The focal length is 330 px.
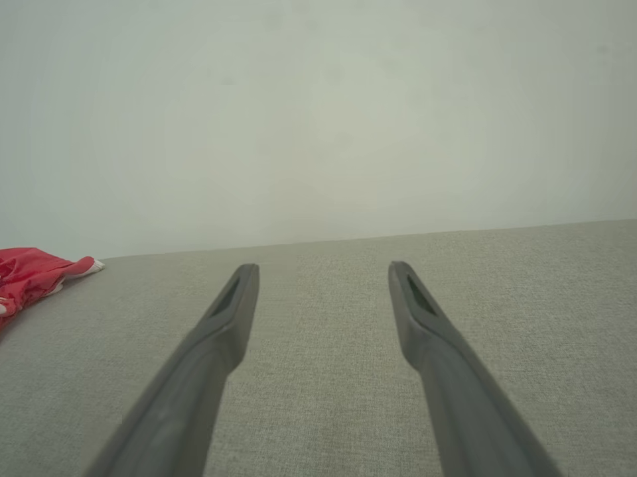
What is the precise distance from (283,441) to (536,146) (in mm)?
555

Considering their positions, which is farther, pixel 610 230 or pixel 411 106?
pixel 411 106

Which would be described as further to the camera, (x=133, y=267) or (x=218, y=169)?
(x=218, y=169)

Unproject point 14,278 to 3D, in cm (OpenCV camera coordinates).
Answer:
(-41.5, 5.5, 44.4)

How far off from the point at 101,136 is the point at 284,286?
0.58m

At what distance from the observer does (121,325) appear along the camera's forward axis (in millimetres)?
344

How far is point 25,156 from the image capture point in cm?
75.4

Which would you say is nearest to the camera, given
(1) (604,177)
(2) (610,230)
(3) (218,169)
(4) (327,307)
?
(4) (327,307)

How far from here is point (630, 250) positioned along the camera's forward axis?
305 millimetres

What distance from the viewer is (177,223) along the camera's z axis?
72.2 centimetres

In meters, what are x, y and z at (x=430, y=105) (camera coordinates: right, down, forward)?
(0.179, -0.212, 0.522)

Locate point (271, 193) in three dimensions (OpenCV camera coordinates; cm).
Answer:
(-9.1, -8.6, 64.3)

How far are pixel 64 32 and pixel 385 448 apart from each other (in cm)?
84.8

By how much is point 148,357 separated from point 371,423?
0.21 m

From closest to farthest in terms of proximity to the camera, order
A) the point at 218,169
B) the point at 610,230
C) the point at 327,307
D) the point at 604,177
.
the point at 327,307 < the point at 610,230 < the point at 604,177 < the point at 218,169

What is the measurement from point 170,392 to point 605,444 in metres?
0.22

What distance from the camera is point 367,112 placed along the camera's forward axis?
1.800 feet

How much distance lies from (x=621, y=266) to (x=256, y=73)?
1.873ft

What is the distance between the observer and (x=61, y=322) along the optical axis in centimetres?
37.9

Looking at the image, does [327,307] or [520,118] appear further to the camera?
[520,118]

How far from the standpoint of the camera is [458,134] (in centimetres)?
52.6

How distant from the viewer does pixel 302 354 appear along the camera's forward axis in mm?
254

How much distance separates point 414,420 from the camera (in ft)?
0.61
